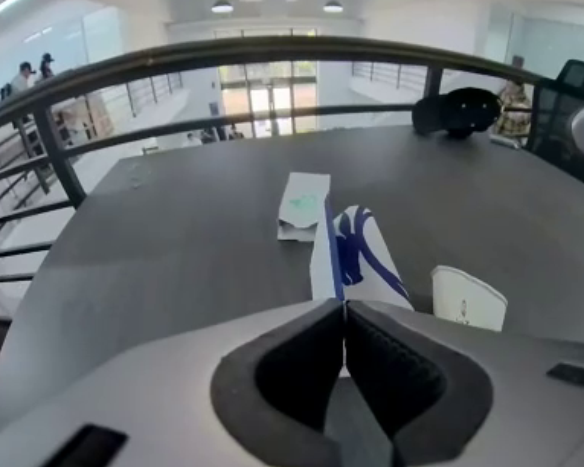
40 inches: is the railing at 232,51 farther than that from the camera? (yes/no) no
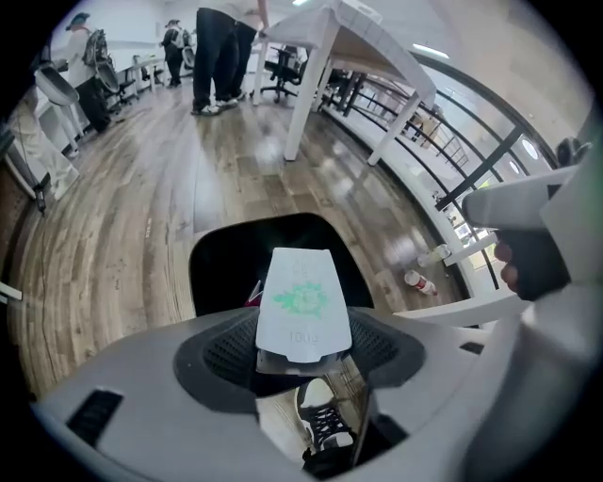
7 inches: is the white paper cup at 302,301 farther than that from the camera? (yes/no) no
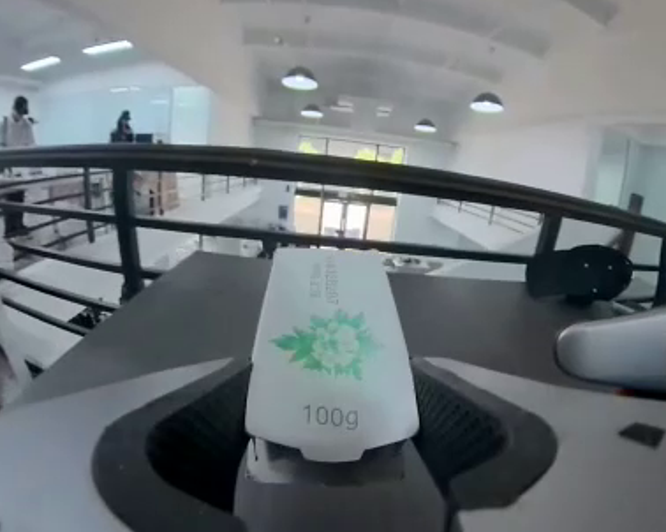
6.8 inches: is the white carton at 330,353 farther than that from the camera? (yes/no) no
